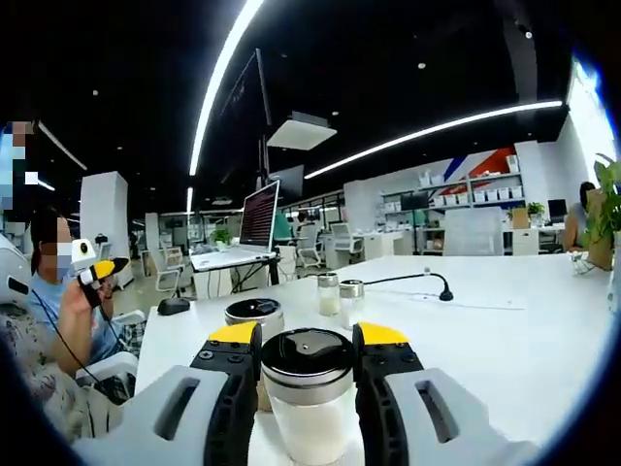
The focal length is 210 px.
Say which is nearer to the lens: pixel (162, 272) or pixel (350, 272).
pixel (350, 272)
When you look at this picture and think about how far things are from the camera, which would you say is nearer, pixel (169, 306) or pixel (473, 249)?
pixel (169, 306)
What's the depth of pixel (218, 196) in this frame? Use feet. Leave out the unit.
17.5
